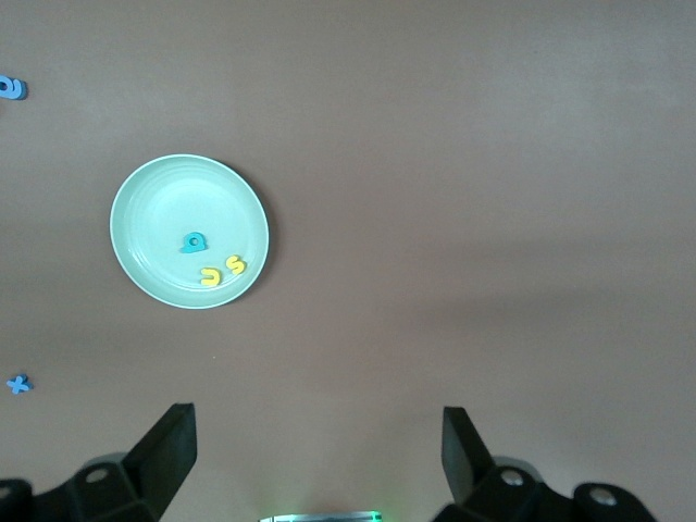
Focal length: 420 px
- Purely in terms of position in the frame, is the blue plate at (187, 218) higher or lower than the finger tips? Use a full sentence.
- The blue plate at (187, 218) is higher in the frame.
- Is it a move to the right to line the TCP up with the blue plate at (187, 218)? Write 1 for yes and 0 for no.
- 0
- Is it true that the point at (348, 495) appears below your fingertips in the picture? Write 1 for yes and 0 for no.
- 1.
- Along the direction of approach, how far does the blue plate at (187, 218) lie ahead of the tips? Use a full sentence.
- To be level with the blue plate at (187, 218), the gripper must still advance 395 mm.
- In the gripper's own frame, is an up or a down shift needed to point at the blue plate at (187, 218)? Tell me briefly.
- The gripper should go up.
